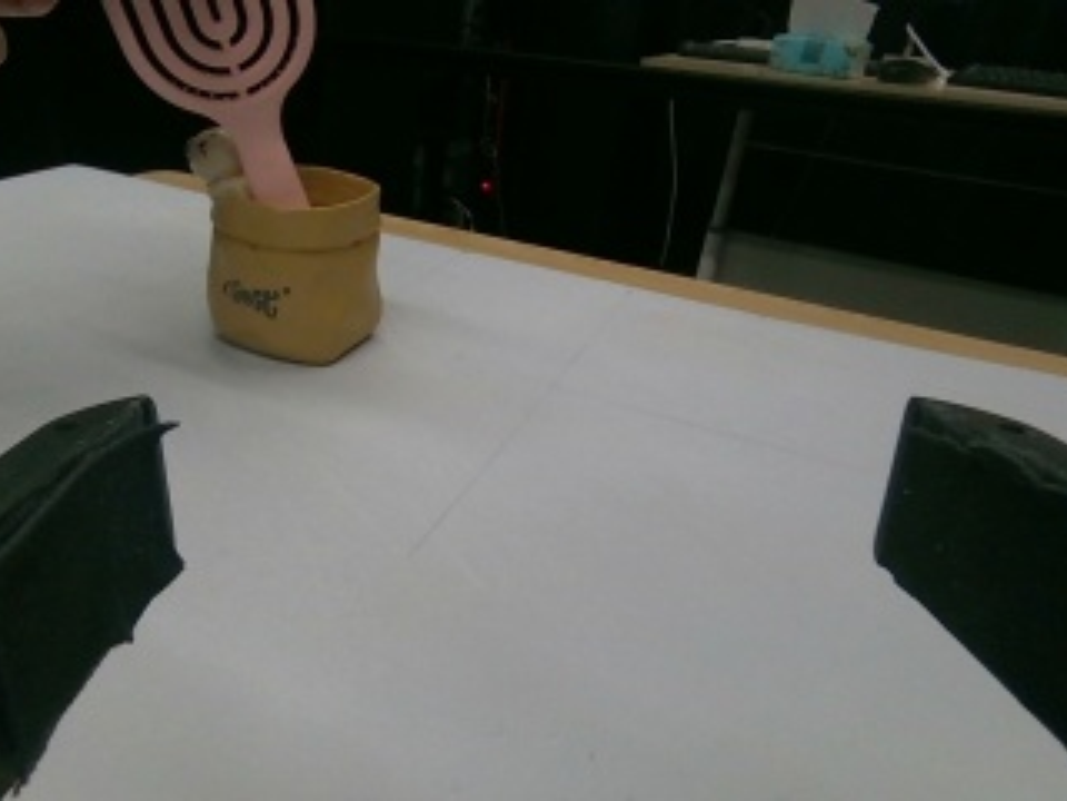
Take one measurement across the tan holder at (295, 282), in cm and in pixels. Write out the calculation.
Real size ≈ 7.5 cm
Edge pixels: (211, 265), (375, 265)
Size in the image = 375 − 211 = 164 px
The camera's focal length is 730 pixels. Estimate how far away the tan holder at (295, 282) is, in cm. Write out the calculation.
Depth = focal length × real size / size in the image = 730 × 7.5 / 164 = 33.4 cm
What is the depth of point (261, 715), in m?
0.184
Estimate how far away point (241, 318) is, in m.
0.338
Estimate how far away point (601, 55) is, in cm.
156.9
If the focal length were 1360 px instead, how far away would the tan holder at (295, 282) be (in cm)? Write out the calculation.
Depth = focal length × real size / size in the image = 1360 × 7.5 / 164 = 62.2 cm
